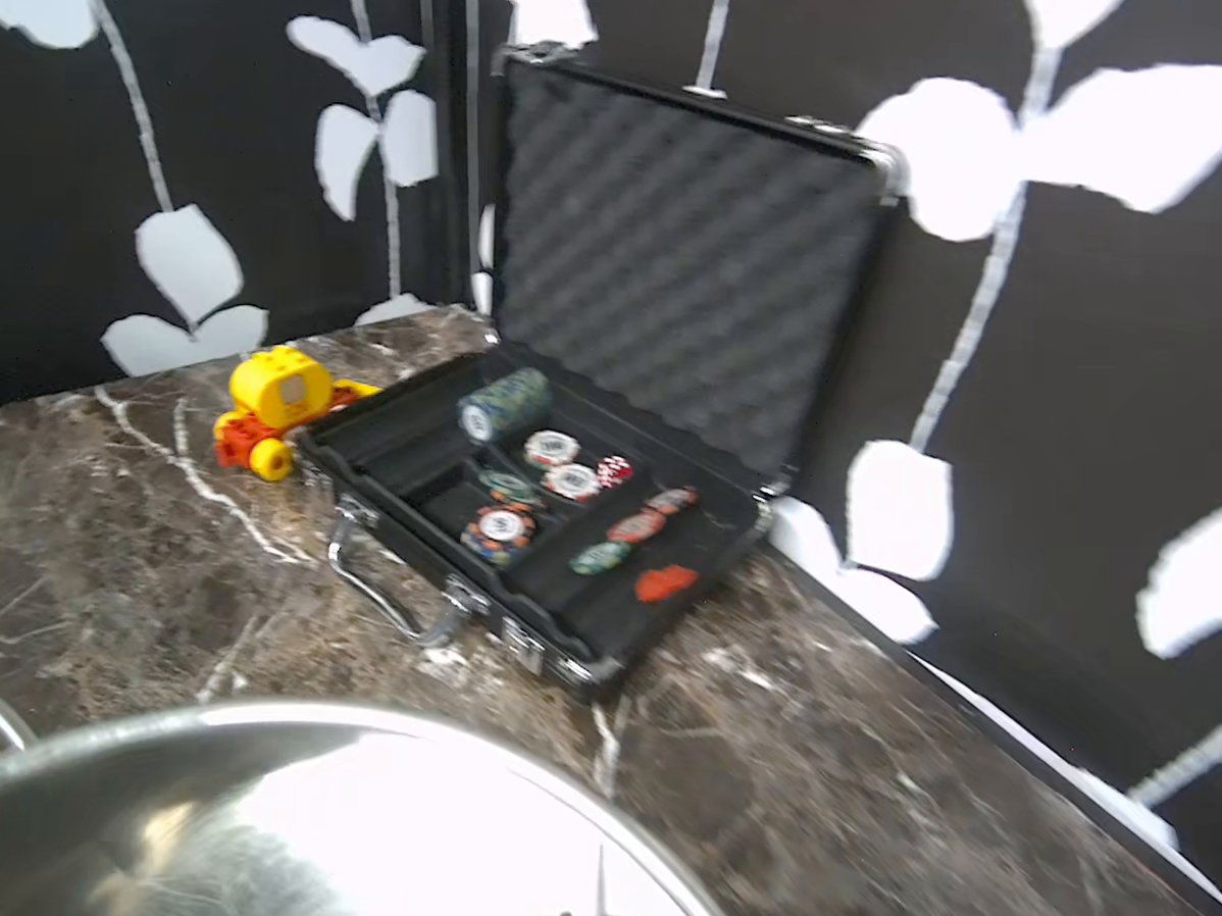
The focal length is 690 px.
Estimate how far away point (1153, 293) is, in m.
0.31
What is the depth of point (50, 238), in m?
0.55
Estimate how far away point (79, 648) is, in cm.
39.2
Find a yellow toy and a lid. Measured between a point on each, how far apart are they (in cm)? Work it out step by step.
Yellow toy: at (285, 392), depth: about 49.6 cm
Lid: at (685, 221), depth: about 45.5 cm
Offset across the image: about 29.9 cm
Depth offset = 49.6 - 45.5 = 4.1 cm
Straight-line distance = sqrt(offset across the image^2 + depth offset^2) = sqrt(29.9^2 + 4.1^2) = 30.2 cm
